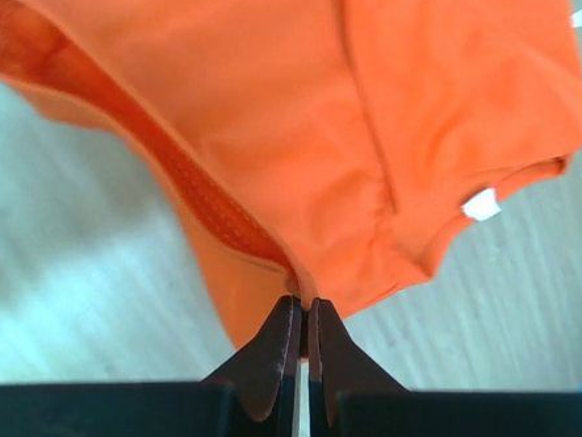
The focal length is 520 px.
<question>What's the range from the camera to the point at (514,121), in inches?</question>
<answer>~12.7 in</answer>
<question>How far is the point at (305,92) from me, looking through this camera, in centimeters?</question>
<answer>~28.5 cm</answer>
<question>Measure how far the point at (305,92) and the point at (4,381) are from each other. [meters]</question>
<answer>~0.209 m</answer>
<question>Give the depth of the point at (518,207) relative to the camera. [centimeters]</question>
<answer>~37.3 cm</answer>
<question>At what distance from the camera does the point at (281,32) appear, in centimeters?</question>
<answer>~27.5 cm</answer>
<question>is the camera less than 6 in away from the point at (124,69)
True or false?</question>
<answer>false</answer>
